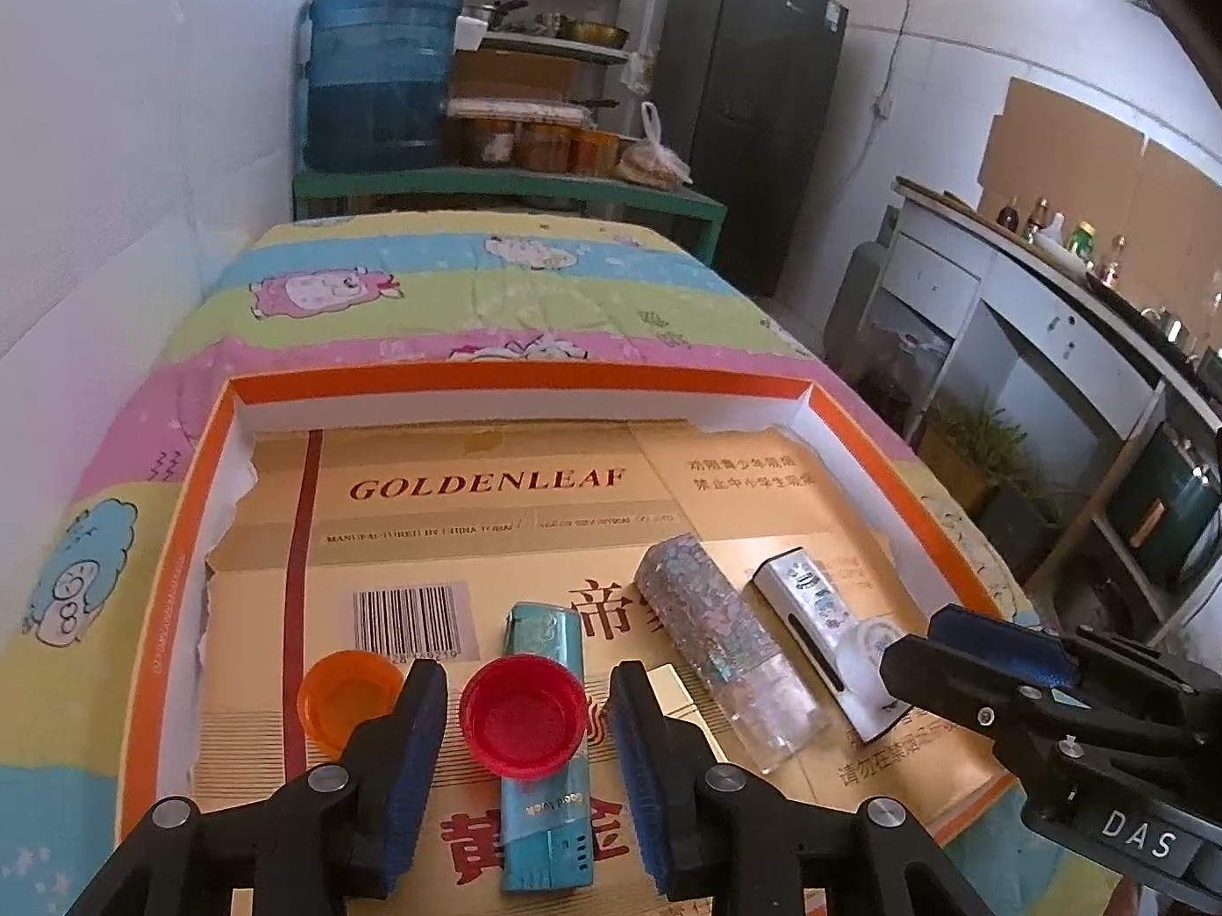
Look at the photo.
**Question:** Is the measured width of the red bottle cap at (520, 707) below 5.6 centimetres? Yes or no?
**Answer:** Yes

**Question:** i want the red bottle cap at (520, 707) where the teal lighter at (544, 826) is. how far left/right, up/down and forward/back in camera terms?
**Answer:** 0.6 centimetres to the right; 2.7 centimetres down; 1.2 centimetres back

